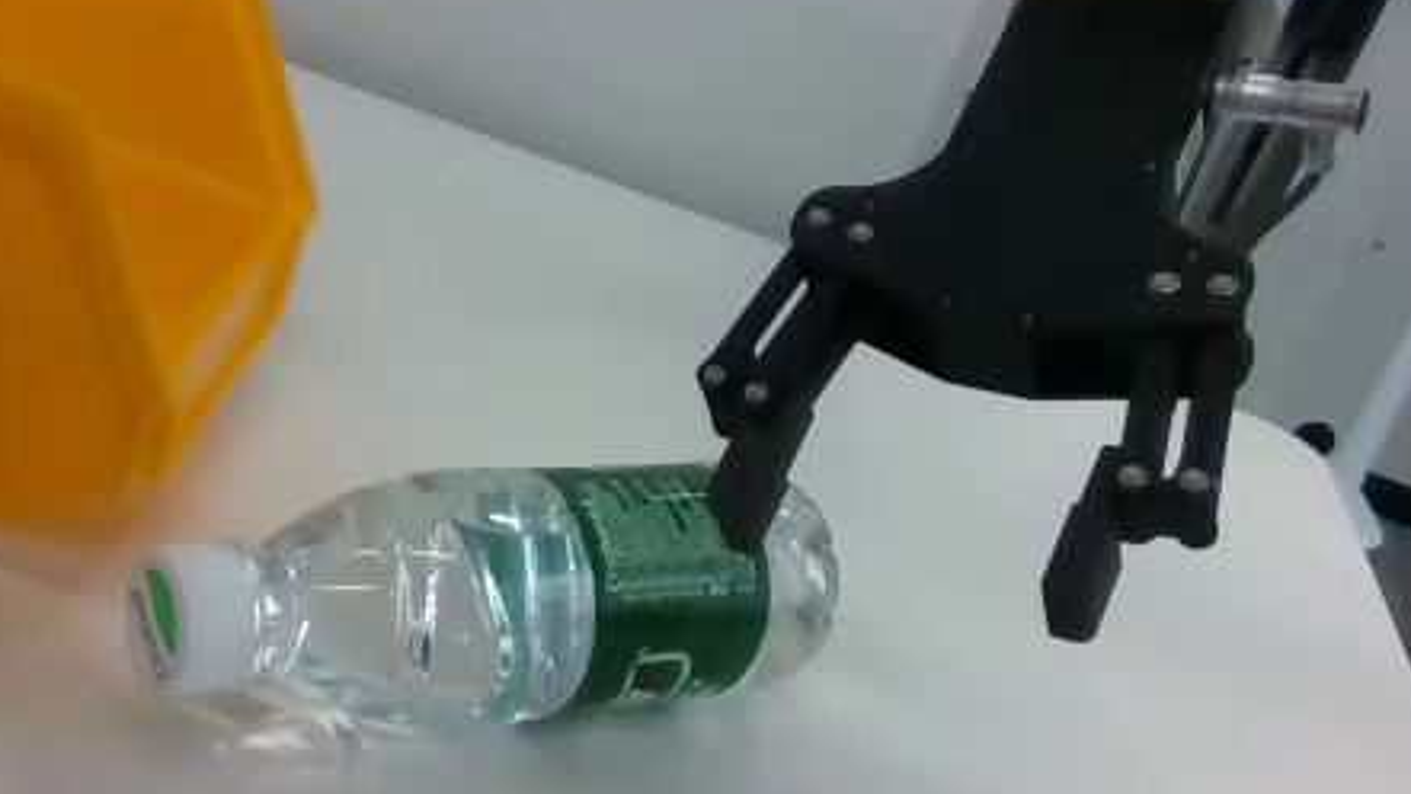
Question: Estimate the distance between the camera and the bottle. Give it in inches.
Answer: 17.0

Question: Set the gripper width for the bottle: how wide is it in inches?
Answer: 2.3

